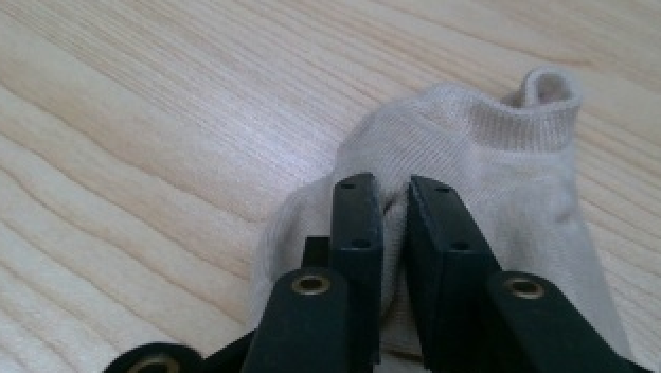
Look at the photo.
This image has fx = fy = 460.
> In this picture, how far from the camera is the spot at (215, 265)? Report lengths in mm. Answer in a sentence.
The z-distance from the camera to the spot at (215, 265) is 120 mm.
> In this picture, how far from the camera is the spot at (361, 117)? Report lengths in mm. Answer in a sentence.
The z-distance from the camera to the spot at (361, 117) is 141 mm.
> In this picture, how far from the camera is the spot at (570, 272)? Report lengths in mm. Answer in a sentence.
The z-distance from the camera to the spot at (570, 272) is 101 mm.
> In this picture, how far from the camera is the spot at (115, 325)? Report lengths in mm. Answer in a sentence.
The z-distance from the camera to the spot at (115, 325) is 113 mm.
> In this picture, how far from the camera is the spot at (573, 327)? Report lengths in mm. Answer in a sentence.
The z-distance from the camera to the spot at (573, 327) is 59 mm.
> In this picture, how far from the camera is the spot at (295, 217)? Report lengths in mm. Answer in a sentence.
The z-distance from the camera to the spot at (295, 217) is 106 mm.
